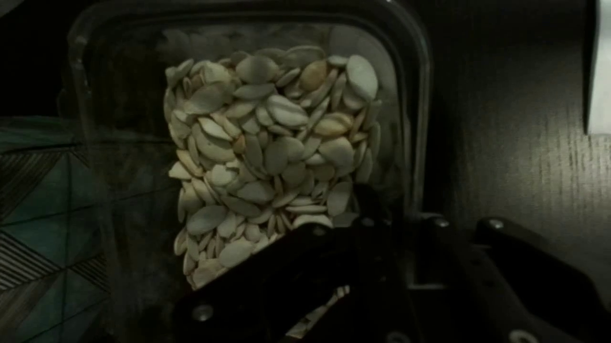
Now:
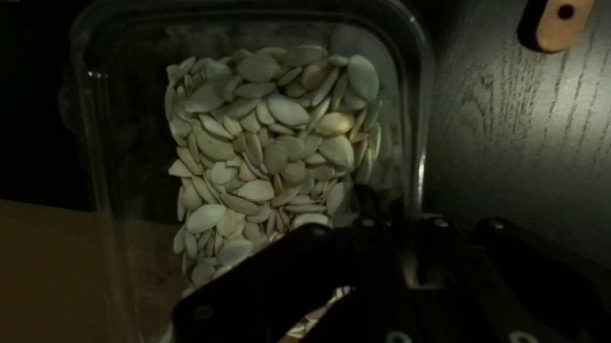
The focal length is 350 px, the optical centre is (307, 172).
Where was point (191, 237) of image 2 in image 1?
moved
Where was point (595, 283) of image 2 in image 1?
on the gripper
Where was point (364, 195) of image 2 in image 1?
on the gripper
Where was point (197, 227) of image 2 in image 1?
moved
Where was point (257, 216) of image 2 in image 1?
moved
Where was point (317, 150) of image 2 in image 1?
moved
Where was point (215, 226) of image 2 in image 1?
moved
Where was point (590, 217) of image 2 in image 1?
out of view
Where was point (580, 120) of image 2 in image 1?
out of view
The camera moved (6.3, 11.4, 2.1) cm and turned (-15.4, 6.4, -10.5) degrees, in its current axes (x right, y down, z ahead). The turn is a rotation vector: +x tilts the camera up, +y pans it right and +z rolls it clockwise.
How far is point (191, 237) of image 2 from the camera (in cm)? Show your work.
Match in image 1: it moved, so can't triangulate
Estimated depth ≈ 19.8 cm
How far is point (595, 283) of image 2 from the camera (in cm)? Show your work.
Match in image 1: it moves with the camera, so can't triangulate
Estimated depth ≈ 9.6 cm
